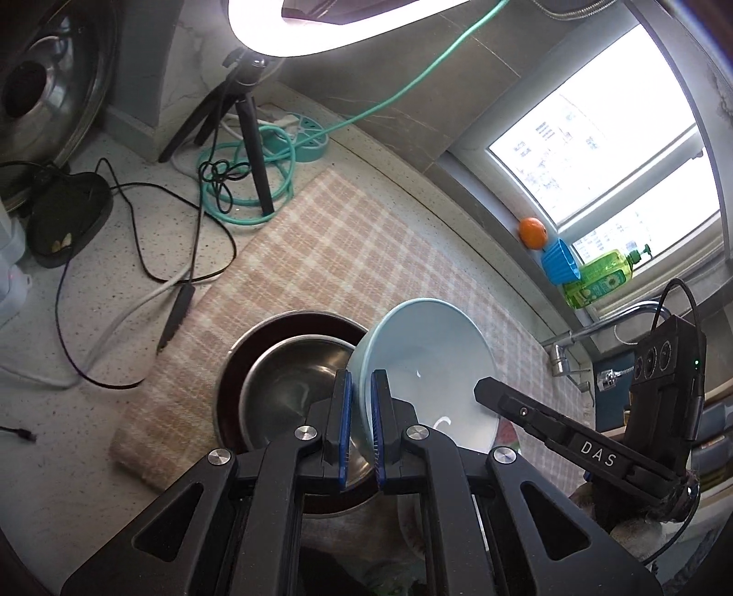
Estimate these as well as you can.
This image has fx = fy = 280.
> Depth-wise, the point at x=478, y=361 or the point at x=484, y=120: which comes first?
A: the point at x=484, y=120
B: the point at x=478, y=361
B
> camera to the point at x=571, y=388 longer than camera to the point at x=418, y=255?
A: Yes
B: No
A
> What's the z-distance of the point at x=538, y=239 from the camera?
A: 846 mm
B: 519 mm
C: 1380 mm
B
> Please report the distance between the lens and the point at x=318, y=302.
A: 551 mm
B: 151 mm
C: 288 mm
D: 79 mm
C
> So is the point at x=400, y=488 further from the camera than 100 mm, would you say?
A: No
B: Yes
A
